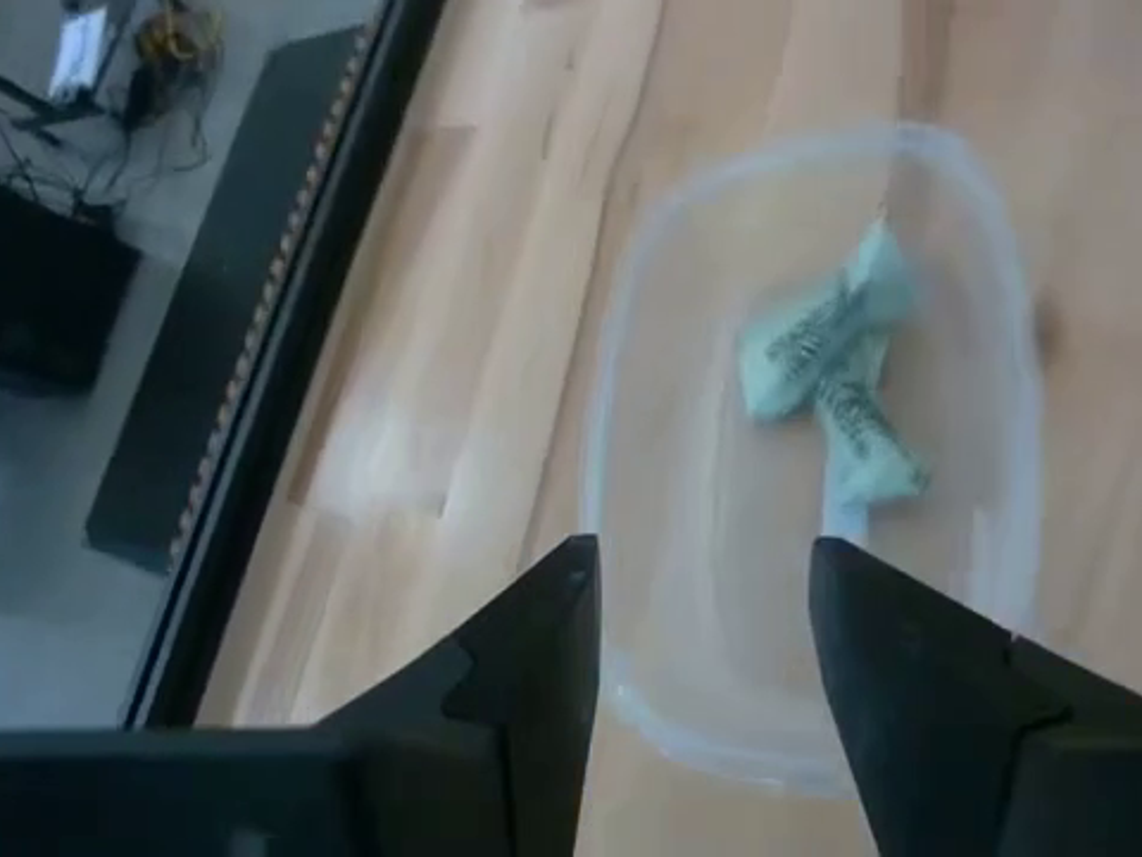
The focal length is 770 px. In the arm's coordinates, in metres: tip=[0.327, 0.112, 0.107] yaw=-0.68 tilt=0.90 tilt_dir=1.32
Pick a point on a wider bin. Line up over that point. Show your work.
Wider bin: pixel (655, 432)
Where the gripper would land: (867, 666)
Error right in the picture ≈ -0.053 m
Error up in the picture ≈ 0.072 m
Picture right, in the arm's axes = (cos(yaw), sin(yaw)) = (cos(-0.68), sin(-0.68)) = (0.778, -0.629)
Picture up, in the arm's axes = (-sin(yaw), cos(yaw)) = (0.629, 0.778)
Move = error right * picture right + error up * picture up = -0.053 * (0.778, -0.629) + 0.072 * (0.629, 0.778) = (0.004, 0.089) m
Target = tip + move = (0.327, 0.112) + (0.004, 0.089) = (0.331, 0.201) m
Length of the move = sqrt(0.004^2 + 0.089^2) = 0.089 m
Already lined up (within 0.02 m)? 0.089 >= 0.02, so no
